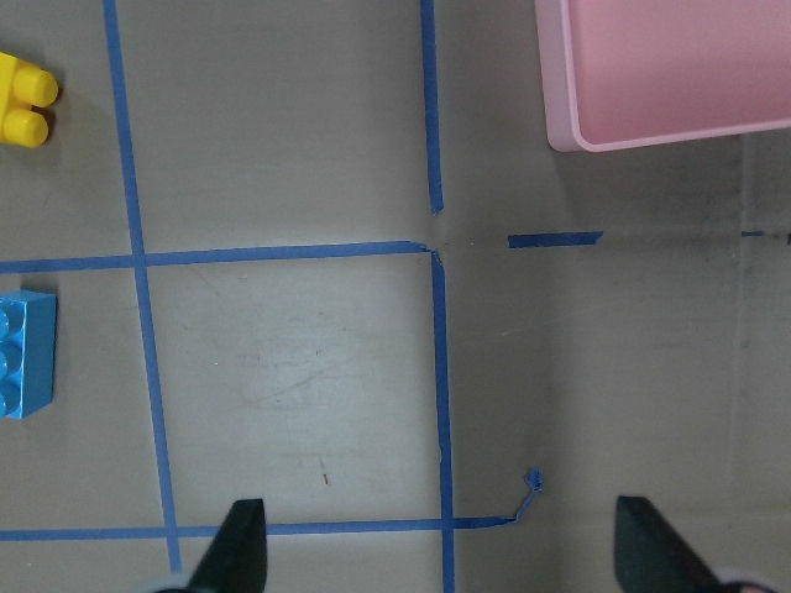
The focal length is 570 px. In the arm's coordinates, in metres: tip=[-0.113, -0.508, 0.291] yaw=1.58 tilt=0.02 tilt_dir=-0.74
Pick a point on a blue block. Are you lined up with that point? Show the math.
Blue block: pixel (26, 311)
Where the gripper would land: (422, 321)
Offset right in the image: about -0.301 m
Offset up in the image: about 0.020 m
Image right, in the arm's axes = (cos(yaw), sin(yaw)) = (cos(1.58), sin(1.58)) = (-0.009, 1.000)
Image up, in the arm's axes = (-sin(yaw), cos(yaw)) = (-1.000, -0.009)
Move = offset right * image right + offset up * image up = -0.301 * (-0.009, 1.000) + 0.020 * (-1.000, -0.009) = (-0.017, -0.301) m
Target = tip + move = (-0.113, -0.508) + (-0.017, -0.301) = (-0.130, -0.809) m
Distance to move = sqrt((-0.017)^2 + (-0.301)^2) = 0.301 m
Lined up (within 0.02 m)? 0.301 >= 0.02, so no
